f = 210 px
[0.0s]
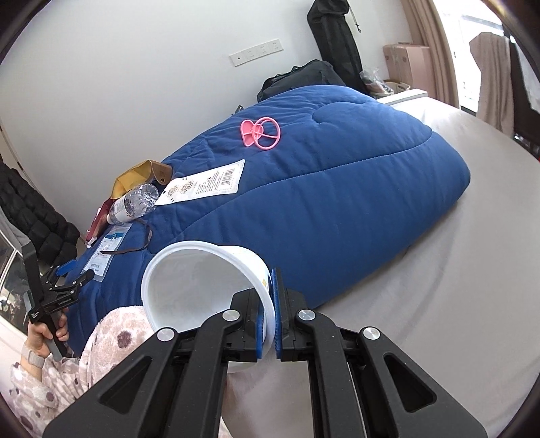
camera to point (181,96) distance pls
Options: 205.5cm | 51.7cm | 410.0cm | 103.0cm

103.0cm

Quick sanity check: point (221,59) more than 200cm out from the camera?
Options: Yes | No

No

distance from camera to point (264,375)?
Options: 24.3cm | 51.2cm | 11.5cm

24.3cm

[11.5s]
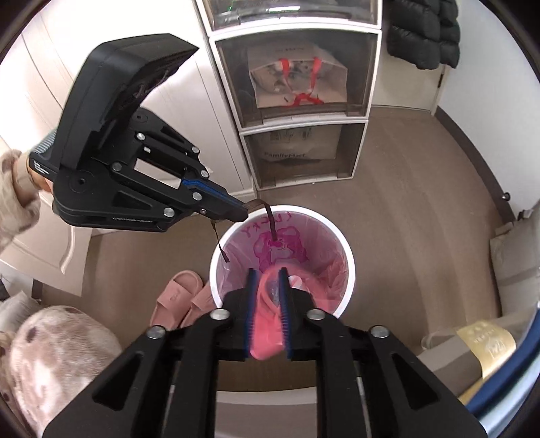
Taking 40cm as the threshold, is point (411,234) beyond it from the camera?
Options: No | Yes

Yes

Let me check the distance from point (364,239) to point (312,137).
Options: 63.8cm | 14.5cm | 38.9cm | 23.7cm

38.9cm

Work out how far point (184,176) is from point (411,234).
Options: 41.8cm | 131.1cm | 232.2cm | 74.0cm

74.0cm

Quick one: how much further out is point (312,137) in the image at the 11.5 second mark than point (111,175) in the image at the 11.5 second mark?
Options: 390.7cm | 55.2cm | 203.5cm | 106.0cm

55.2cm

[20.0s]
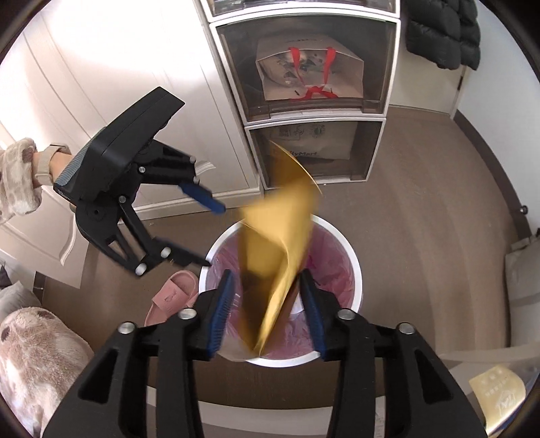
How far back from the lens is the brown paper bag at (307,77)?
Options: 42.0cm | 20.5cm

42.0cm

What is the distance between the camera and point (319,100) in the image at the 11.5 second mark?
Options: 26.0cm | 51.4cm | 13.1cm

51.4cm

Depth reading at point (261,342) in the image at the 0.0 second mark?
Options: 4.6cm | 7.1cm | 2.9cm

7.1cm

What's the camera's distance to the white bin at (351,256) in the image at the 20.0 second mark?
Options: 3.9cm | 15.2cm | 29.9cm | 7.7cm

29.9cm

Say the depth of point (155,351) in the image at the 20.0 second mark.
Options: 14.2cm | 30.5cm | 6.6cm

6.6cm

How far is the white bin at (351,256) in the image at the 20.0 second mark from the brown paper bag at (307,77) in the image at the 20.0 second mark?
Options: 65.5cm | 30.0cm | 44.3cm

44.3cm

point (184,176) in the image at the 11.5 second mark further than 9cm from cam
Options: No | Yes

Yes

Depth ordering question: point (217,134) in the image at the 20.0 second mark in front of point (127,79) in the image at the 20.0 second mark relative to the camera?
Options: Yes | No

No

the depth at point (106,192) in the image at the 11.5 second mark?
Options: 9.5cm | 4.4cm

9.5cm

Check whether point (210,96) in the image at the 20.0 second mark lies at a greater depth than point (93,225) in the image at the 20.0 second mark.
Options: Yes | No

Yes

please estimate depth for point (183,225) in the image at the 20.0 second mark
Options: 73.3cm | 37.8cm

73.3cm

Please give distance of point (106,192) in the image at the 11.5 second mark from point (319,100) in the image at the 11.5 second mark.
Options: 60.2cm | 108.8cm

60.2cm

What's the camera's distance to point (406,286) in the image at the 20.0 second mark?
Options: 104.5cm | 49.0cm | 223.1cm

49.0cm

